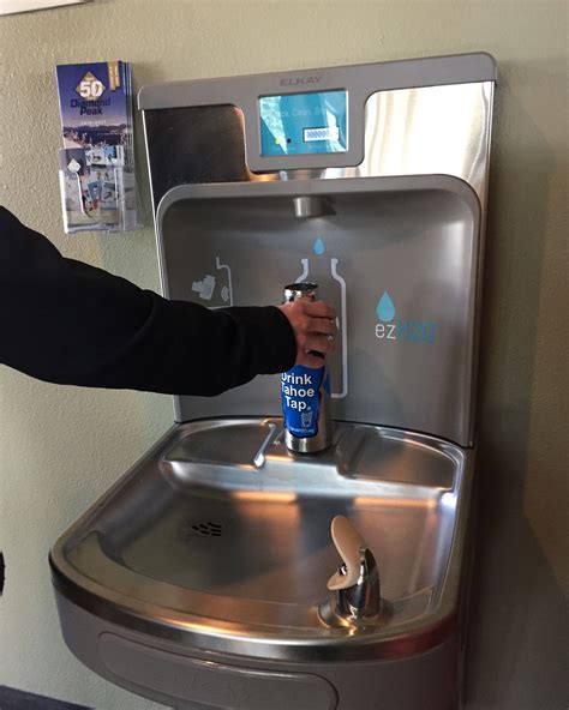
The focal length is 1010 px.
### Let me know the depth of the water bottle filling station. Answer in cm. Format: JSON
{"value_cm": 131}

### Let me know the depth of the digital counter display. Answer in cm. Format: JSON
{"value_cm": 122}

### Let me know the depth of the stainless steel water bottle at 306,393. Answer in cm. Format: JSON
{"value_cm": 125}

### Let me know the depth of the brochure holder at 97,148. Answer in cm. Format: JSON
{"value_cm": 140}

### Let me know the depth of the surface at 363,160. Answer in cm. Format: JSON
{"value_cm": 120}

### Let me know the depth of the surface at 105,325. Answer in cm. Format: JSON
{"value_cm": 107}

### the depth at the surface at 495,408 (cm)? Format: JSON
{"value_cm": 134}

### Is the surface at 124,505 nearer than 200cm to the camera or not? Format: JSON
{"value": true}

